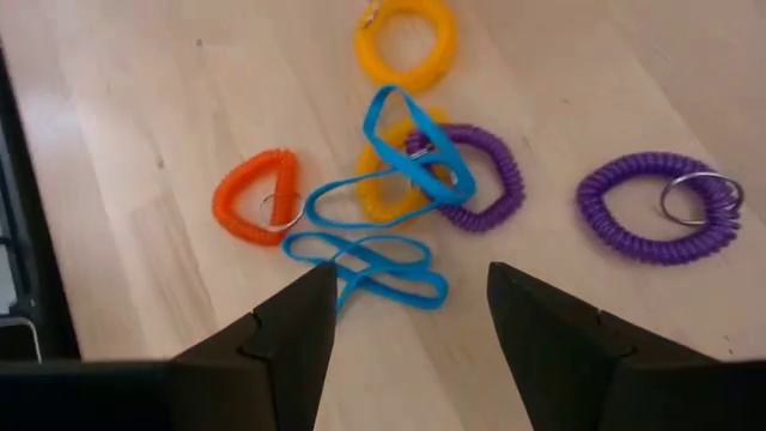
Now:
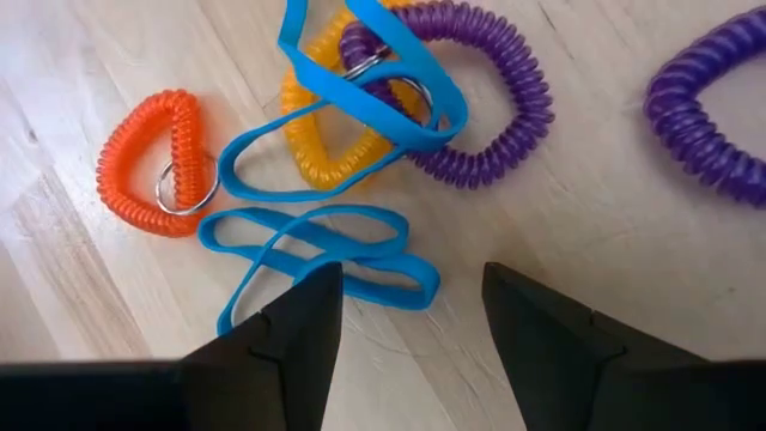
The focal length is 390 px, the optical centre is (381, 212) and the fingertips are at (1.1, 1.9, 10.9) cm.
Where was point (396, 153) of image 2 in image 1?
[432, 205]
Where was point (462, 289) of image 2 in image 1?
[462, 299]
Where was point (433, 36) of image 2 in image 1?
[459, 142]
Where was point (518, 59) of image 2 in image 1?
[507, 161]
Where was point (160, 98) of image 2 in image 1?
[273, 153]
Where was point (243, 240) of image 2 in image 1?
[312, 253]
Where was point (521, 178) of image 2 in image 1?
[503, 231]
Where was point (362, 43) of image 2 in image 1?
[419, 141]
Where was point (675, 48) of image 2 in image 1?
[592, 168]
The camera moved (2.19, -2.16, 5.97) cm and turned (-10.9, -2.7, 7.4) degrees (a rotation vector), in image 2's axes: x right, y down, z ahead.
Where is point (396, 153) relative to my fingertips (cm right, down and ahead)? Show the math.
Match in image 1: (432, 205)
Lens distortion: small
Without the rotation = (432, 205) rotated by (10.9, 2.7, -7.4) degrees = (446, 121)
Parallax in x = 446 - 396 = 50 px
Pixels from centre = 446 - 381 = 65 px
Depth = (focal length * move right - pixels from centre * move ahead) / parallax = (390 * 2.19 - 65 * 5.97) / 50 = (854.1 - 388.05) / 50 = 466.05 / 50 = 9.3 cm
Right of the camera = (x - centre x) * depth / focal length = (396 - 381) * 9.3 / 390 = 0.4 cm
Down from the camera = (y - centre y) * depth / focal length = (153 - 212) * 9.3 / 390 = -1.4 cm
Offset = (right, down, depth) - fingertips = (0.4, -1.4, 9.3) - (1.1, 1.9, 10.9) = (-0.7, -3.3, -1.6) cm
Would the fingertips close on that exact spot? no
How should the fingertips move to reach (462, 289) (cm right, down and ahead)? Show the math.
Match in image 1: (462, 299)
Lens distortion: small
Without the rotation = (462, 299) rotated by (10.9, 2.7, -7.4) degrees = (485, 212)
Parallax in y = 212 - 289 = -77 px
Pixels from centre = 212 - 212 = 0 px
Depth = (focal length * move down - pixels from centre * move ahead) / parallax = (390 * (-2.16) - 0 * 5.97) / (-77) = (-842.4 - 0) / (-77) = -842.4 / (-77) = 10.9 cm
Right of the camera = (x - centre x) * depth / focal length = (462 - 381) * 10.9 / 390 = 2.3 cm
Down from the camera = (y - centre y) * depth / focal length = (289 - 212) * 10.9 / 390 = 2.2 cm
Offset = (right, down, depth) - fingertips = (2.3, 2.2, 10.9) - (1.1, 1.9, 10.9) = (1.2, 0.3, 0.0) cm
Would the fingertips close on that exact spot? yes
